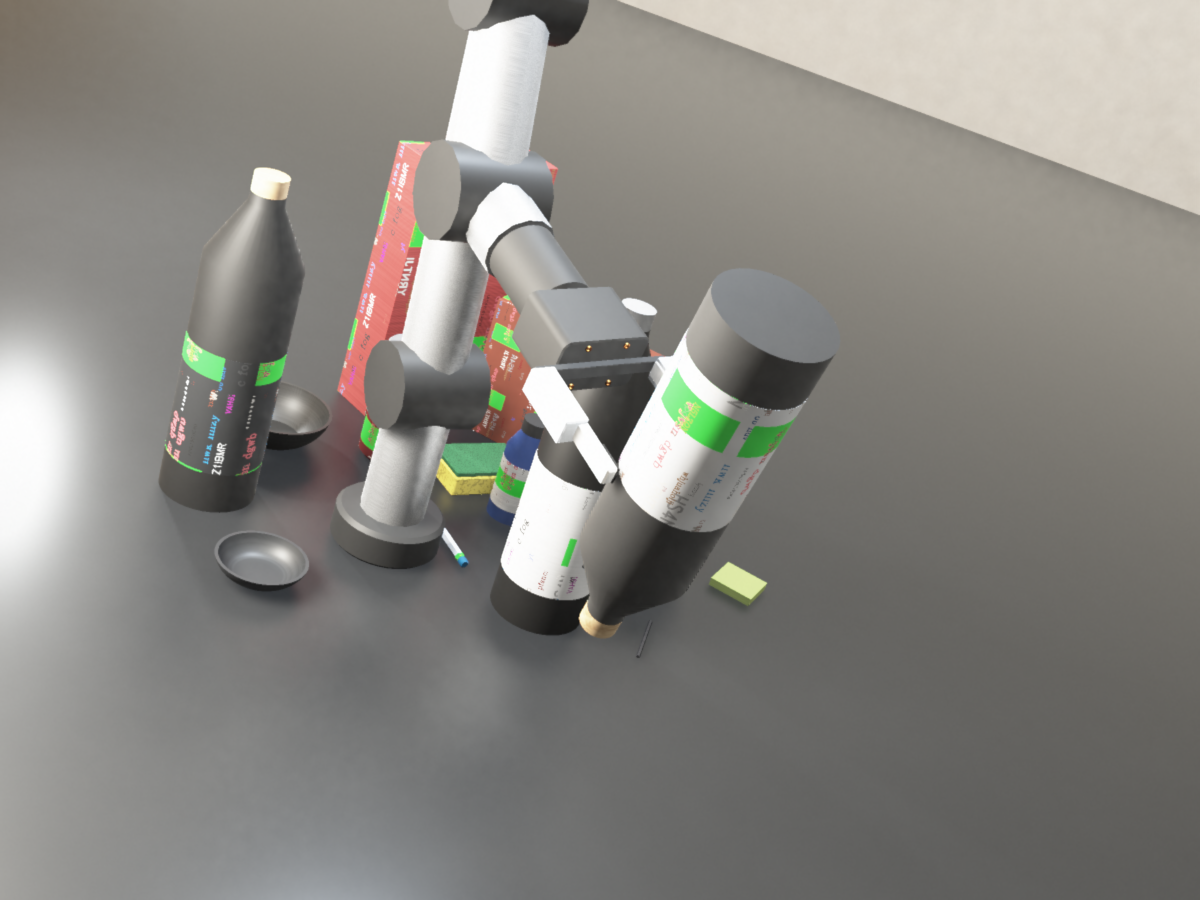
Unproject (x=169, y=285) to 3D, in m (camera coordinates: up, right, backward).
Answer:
(0.195, -0.510, -1.664)

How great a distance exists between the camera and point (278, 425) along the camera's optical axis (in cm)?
144.5

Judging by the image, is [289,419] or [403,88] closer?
[289,419]

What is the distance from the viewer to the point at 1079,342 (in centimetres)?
265.2

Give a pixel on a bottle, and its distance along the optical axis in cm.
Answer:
(234, 353), 120.5 cm

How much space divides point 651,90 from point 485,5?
2.44 metres

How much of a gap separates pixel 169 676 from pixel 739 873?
18.08 inches

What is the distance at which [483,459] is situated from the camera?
1463 mm

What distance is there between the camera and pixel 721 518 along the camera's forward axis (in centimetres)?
93.9

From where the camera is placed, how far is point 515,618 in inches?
49.82

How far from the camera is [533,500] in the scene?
4.024ft

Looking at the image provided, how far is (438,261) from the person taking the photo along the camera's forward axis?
3.880 ft

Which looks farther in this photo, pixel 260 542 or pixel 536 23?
pixel 260 542

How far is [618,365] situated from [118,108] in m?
1.43

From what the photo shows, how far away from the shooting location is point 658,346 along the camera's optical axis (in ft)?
6.48

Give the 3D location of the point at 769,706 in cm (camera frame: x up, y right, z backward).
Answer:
(-23.4, 15.4, -128.0)

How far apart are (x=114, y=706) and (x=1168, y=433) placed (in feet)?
6.09
